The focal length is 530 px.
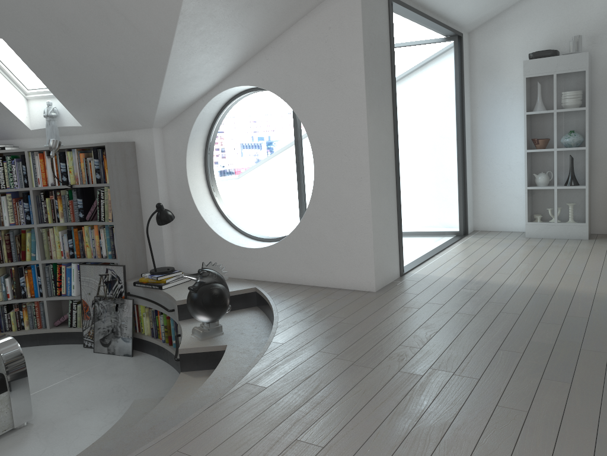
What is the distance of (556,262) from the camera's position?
15.8ft

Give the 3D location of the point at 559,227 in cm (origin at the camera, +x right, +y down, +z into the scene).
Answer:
(285, 17, 586)

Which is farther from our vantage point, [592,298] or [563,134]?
[563,134]

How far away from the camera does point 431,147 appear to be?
27664 millimetres

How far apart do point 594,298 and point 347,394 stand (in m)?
2.22

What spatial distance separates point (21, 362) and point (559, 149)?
5.51 meters

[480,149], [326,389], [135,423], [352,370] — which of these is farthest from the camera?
[480,149]

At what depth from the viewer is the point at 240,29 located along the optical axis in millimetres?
4016

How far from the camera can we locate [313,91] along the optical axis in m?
4.29

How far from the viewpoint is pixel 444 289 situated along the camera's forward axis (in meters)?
4.18

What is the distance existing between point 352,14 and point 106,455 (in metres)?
3.36

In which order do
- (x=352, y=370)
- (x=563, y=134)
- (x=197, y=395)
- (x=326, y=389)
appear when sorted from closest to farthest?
1. (x=326, y=389)
2. (x=352, y=370)
3. (x=197, y=395)
4. (x=563, y=134)

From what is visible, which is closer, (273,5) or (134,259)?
(273,5)

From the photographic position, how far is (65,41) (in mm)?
4098

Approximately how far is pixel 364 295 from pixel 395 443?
6.88 feet

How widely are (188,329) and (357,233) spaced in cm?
154

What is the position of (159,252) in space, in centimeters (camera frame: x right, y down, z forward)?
(-147, 40, 535)

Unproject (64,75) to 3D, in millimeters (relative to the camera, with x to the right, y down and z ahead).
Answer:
(-2093, -1198, 4597)

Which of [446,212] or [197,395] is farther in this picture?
[446,212]

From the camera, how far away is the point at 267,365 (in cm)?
292

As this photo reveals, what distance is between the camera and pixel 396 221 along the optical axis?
4580 mm

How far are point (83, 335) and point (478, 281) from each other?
12.8ft

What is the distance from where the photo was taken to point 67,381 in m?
4.58
